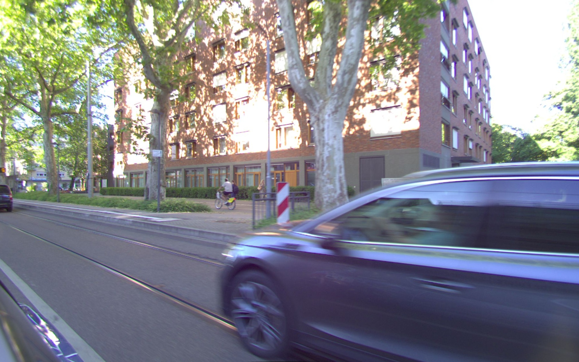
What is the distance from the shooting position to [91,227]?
11415 millimetres

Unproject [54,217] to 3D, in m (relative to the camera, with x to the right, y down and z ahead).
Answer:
(-11.74, 1.84, 15.30)

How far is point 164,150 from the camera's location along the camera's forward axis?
1565cm

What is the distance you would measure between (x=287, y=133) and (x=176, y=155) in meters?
16.1

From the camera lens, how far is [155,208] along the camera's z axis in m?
14.2

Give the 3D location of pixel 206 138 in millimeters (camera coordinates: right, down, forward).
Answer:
(-8083, -4103, 30892)

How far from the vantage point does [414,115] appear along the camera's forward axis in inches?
706

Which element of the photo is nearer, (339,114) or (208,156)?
(339,114)

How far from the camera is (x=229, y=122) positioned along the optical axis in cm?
2862

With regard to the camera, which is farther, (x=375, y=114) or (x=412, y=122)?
(x=375, y=114)

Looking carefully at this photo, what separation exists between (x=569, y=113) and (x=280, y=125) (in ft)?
170

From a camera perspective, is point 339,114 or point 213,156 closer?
point 339,114

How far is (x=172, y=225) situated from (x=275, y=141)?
655 inches

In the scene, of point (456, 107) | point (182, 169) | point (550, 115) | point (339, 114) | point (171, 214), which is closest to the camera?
point (339, 114)

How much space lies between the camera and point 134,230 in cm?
960

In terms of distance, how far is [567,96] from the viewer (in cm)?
5655

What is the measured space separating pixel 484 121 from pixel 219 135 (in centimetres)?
3932

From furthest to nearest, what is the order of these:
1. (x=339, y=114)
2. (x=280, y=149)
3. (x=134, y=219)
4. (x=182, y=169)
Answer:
(x=182, y=169), (x=280, y=149), (x=134, y=219), (x=339, y=114)

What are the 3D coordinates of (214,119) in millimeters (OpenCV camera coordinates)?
(-6956, -5848, 29882)

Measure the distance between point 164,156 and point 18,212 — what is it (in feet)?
41.2

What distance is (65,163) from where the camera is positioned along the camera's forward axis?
5470cm

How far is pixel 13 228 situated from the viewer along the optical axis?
475 inches

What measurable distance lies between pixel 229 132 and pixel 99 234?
19609 millimetres
